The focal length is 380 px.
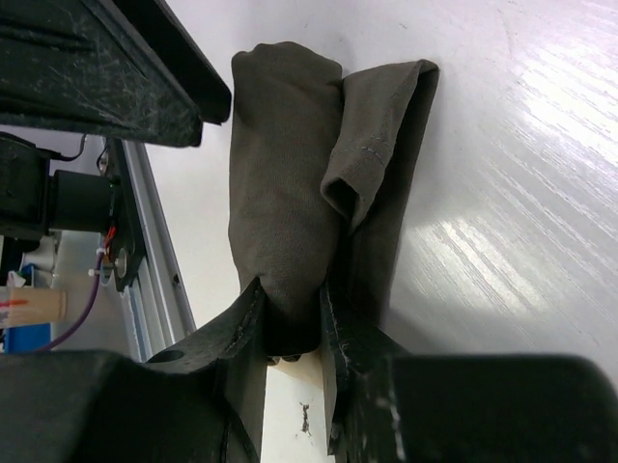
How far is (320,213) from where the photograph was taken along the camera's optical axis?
0.129 m

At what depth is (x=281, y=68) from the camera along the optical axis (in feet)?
0.472

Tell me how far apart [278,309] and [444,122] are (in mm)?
79

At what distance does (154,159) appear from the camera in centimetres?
34.7

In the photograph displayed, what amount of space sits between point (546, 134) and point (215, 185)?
7.54 inches

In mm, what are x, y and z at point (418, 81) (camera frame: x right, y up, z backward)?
(37, 52, -129)

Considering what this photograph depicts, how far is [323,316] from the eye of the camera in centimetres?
11.3

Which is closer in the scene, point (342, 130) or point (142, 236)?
point (342, 130)

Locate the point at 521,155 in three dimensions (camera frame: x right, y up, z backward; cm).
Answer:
(5.6, 2.1, -10.1)

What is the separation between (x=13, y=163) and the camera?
343mm

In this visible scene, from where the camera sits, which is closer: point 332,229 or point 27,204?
point 332,229

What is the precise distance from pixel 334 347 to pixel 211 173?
0.194 m

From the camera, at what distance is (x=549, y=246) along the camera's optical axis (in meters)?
0.095

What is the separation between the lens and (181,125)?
0.120 metres

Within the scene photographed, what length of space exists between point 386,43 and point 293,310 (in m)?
0.103

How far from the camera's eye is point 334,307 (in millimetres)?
110

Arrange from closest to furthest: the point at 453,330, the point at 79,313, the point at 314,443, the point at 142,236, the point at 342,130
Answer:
the point at 453,330, the point at 342,130, the point at 314,443, the point at 142,236, the point at 79,313

